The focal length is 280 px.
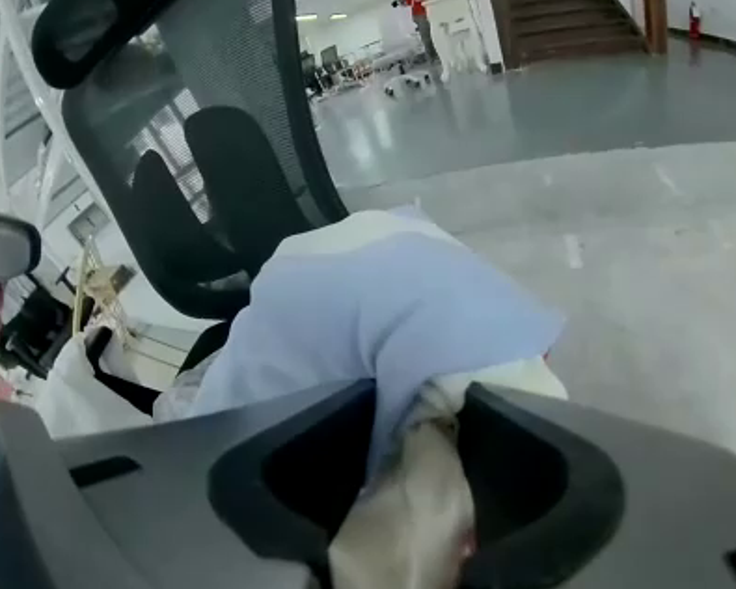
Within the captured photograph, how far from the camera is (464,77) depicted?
1.96m

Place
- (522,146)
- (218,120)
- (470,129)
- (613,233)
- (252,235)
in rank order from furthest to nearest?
(470,129) → (522,146) → (613,233) → (252,235) → (218,120)

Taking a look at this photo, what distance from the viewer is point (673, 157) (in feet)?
1.71

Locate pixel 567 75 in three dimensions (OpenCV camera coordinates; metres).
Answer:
(1.269, -1.431, 1.201)

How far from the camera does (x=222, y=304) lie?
22.25 inches

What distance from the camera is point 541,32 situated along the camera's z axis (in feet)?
4.96

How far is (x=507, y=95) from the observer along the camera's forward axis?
51.10 inches

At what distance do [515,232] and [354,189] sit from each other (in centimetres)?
69.3

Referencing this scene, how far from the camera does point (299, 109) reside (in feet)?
0.95

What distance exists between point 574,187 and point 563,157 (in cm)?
12.2

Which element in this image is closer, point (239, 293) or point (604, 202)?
point (239, 293)

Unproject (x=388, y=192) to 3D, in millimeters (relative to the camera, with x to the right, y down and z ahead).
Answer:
(76, -414, 1101)

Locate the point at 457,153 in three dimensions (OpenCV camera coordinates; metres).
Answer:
(0.356, -0.579, 1.021)

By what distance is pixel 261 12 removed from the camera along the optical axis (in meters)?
0.22

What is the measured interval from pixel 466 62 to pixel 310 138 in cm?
287.4

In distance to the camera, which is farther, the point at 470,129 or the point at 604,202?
the point at 470,129

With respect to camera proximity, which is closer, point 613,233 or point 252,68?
point 252,68

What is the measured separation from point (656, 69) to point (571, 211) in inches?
59.63

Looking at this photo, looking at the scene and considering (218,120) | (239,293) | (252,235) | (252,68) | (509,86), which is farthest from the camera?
(509,86)

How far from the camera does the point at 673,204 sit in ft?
2.03

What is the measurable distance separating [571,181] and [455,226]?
483 millimetres

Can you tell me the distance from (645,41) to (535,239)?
2.42 meters

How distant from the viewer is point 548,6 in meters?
1.43
